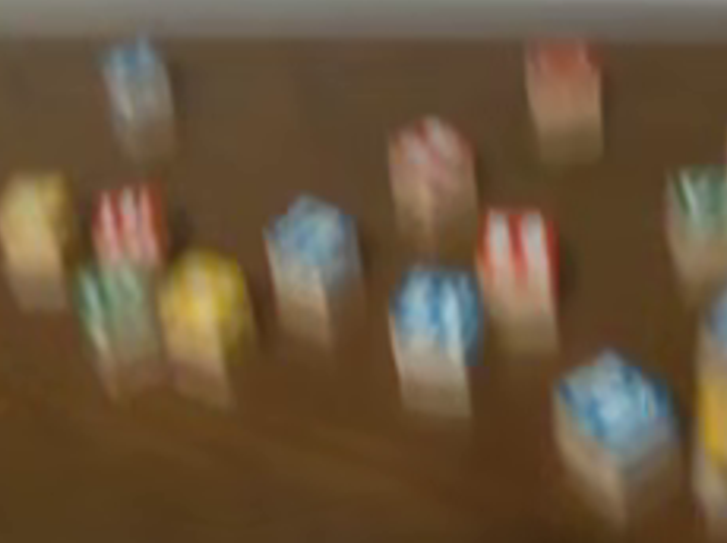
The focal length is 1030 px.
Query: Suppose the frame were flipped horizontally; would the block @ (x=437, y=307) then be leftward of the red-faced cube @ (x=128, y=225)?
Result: Yes.
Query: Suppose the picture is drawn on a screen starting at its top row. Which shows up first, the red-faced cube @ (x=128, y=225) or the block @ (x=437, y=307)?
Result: The red-faced cube.
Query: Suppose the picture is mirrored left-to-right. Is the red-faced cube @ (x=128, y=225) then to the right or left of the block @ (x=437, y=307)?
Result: Right.
